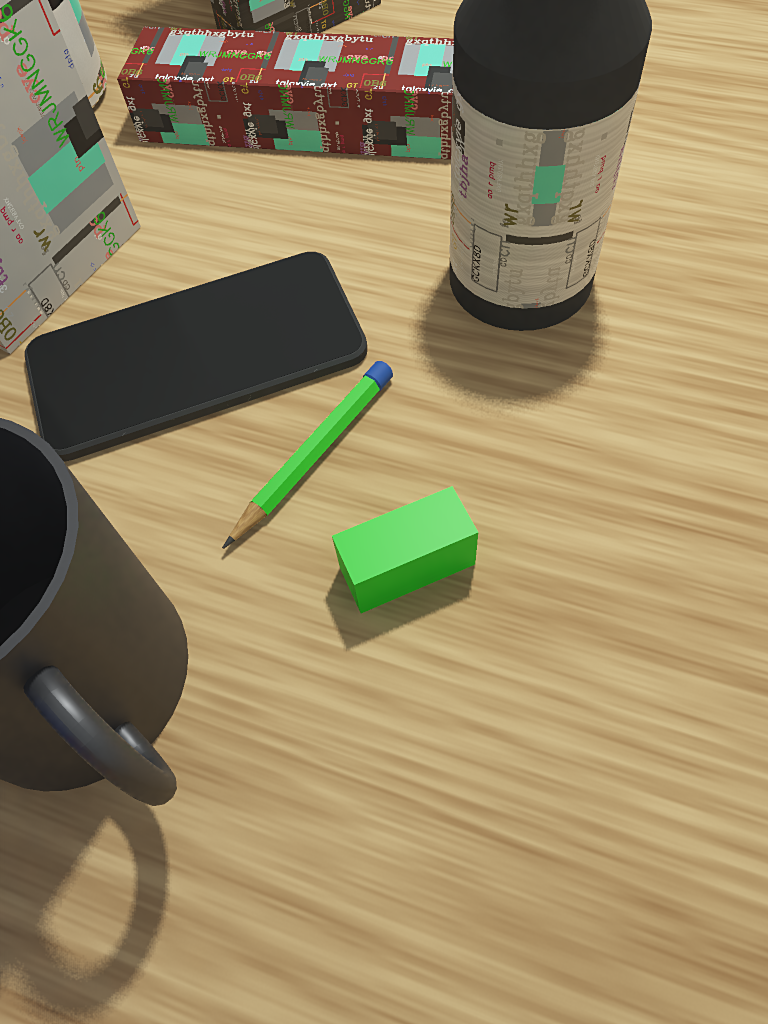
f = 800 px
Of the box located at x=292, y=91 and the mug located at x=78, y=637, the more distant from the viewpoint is the box.
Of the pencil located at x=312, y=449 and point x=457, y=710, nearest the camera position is point x=457, y=710.
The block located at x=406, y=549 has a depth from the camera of 0.29 m.
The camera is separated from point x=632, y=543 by 0.32 m.
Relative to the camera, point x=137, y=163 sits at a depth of 0.45 m.
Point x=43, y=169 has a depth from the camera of 0.35 m.
